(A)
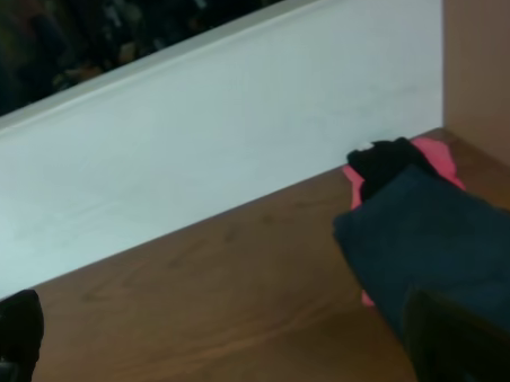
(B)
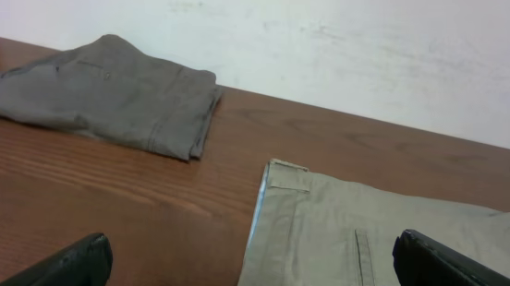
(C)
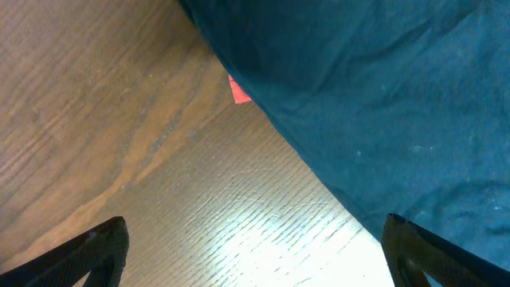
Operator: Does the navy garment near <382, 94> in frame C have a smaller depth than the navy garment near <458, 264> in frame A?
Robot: yes
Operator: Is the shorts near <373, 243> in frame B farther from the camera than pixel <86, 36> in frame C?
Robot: yes
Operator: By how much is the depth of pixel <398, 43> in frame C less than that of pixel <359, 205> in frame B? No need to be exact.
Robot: 0.17 meters
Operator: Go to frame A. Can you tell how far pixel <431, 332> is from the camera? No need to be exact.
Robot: about 0.08 meters
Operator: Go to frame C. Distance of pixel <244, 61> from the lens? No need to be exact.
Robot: about 0.21 meters
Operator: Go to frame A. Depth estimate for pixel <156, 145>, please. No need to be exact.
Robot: about 0.70 meters
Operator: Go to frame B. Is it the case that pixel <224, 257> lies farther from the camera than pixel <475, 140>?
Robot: no
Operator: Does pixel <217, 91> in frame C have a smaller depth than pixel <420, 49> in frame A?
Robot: yes
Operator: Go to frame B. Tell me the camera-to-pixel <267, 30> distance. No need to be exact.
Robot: about 0.53 meters
